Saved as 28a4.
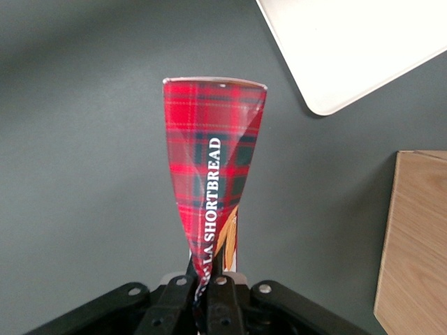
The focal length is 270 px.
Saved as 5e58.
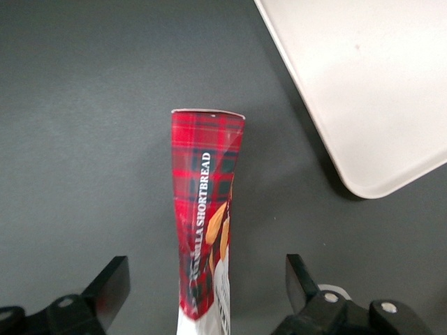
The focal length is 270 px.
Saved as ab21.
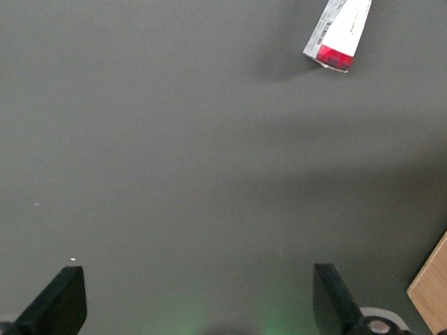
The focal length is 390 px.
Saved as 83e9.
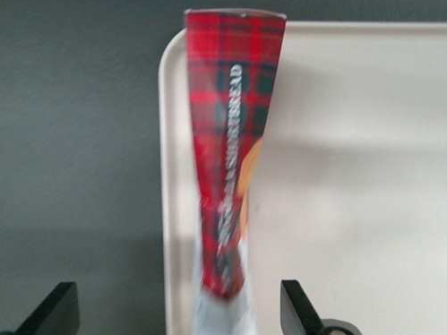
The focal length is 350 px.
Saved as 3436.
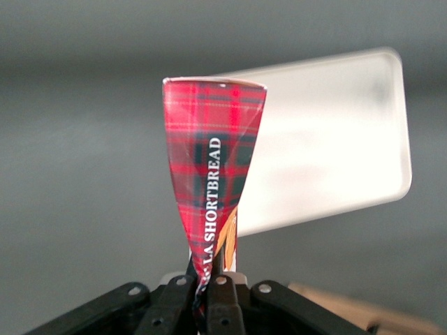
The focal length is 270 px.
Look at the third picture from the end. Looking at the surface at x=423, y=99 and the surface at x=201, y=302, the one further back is the surface at x=201, y=302.
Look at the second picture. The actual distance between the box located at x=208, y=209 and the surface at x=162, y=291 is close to 7 inches.
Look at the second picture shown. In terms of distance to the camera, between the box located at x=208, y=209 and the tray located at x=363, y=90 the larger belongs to the tray.
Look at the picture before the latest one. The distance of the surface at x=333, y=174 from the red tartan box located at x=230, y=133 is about 5 inches.
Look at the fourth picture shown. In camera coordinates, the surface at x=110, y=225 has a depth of 10 inches.
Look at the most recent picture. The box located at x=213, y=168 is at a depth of 4 inches.
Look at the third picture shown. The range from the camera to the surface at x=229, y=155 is 23 inches.
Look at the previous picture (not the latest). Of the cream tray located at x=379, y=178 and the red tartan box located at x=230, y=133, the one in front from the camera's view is the red tartan box.
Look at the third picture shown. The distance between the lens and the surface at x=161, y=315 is 27 inches.
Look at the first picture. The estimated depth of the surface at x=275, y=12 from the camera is 17 inches.
